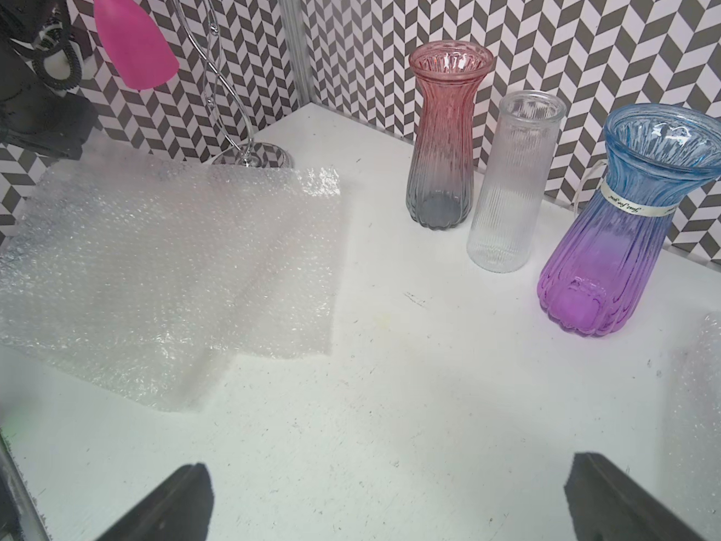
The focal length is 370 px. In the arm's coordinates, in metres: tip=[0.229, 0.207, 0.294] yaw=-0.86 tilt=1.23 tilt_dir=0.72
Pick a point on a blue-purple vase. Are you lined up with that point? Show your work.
Blue-purple vase: at (611, 269)
Where the gripper would land if it went straight down: below the picture
Offset right in the picture ≈ 0.242 m
Offset up in the picture ≈ 0.220 m
Picture right, in the arm's axes = (cos(yaw), sin(yaw)) = (cos(-0.86), sin(-0.86)) = (0.652, -0.758)
Picture up, in the arm's axes = (-sin(yaw), cos(yaw)) = (0.758, 0.652)
Move = offset right * picture right + offset up * picture up = 0.242 * (0.652, -0.758) + 0.220 * (0.758, 0.652) = (0.325, -0.040) m
Target = tip + move = (0.229, 0.207) + (0.325, -0.040) = (0.554, 0.167) m
Distance to move = sqrt(0.325^2 + (-0.040)^2) = 0.327 m
Lined up (within 0.02 m)? 0.327 >= 0.02, so no
